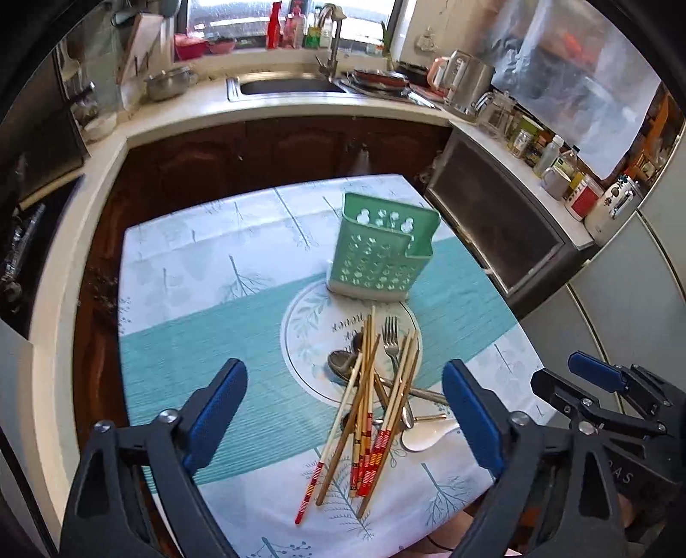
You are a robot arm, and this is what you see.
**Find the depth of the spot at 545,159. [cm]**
67.3

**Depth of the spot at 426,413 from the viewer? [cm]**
31.6

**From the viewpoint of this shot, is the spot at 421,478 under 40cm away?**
Yes.

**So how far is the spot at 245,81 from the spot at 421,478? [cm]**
130.3

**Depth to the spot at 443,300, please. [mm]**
429

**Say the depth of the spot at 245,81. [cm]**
77.2

